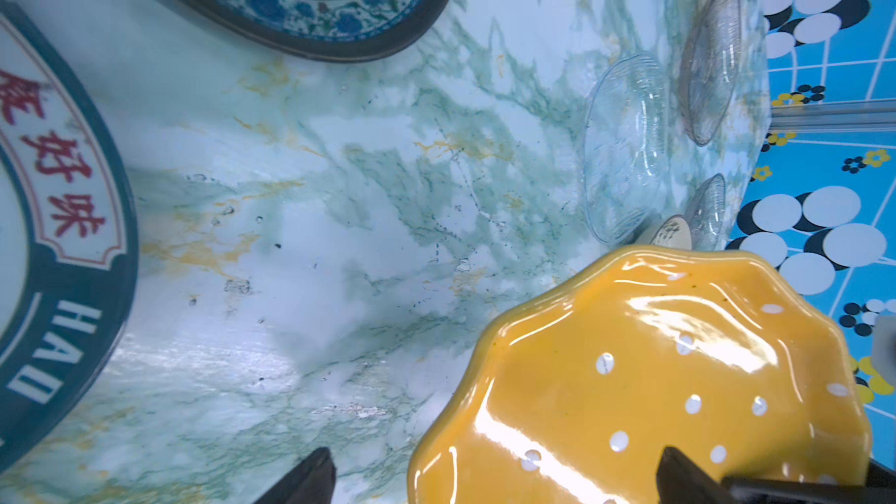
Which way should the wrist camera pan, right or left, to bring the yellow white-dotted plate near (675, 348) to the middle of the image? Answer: Right.
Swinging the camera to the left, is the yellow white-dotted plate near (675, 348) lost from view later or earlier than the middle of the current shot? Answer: Earlier.
